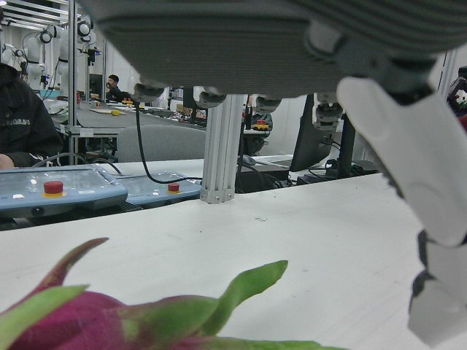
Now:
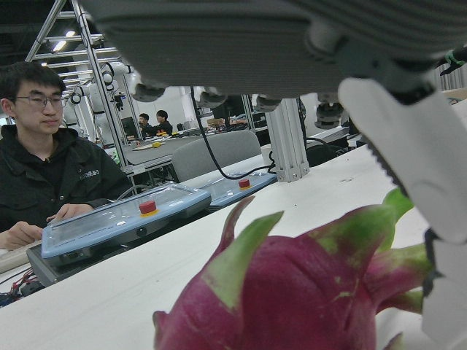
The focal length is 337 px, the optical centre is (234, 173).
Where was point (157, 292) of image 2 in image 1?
[8, 291]
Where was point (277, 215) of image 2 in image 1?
[77, 291]
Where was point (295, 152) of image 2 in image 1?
[224, 176]
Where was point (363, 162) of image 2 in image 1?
[288, 204]
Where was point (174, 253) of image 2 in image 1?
[53, 249]
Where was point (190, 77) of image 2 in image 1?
on the gripper
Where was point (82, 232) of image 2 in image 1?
out of view
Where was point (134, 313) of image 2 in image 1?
out of view
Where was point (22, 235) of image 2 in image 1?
out of view
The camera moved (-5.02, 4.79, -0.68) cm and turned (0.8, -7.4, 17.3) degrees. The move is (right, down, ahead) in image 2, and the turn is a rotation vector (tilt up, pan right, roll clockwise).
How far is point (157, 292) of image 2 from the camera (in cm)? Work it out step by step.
In image 1: (8, 291)
Lens distortion: small
Without the rotation = (8, 291) rotated by (-0.8, 7.4, -17.3) degrees = (107, 340)
Shift in x = 107 - 157 = -50 px
Pixels from centre = 107 - 234 = -127 px
Depth = (focal length * move right - pixels from centre * move ahead) / shift = (337 * (-5.02) - (-127) * (-0.68)) / (-50) = (-1691.74 - 86.36) / (-50) = -1778.1 / (-50) = 35.6 cm
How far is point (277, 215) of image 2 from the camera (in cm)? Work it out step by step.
In image 1: (77, 291)
Lens distortion: small
Without the rotation = (77, 291) rotated by (-0.8, 7.4, -17.3) degrees = (166, 325)
Shift in x = 166 - 277 = -111 px
Pixels from centre = 166 - 234 = -68 px
Depth = (focal length * move right - pixels from centre * move ahead) / shift = (337 * (-5.02) - (-68) * (-0.68)) / (-111) = (-1691.74 - 46.24) / (-111) = -1737.98 / (-111) = 15.7 cm
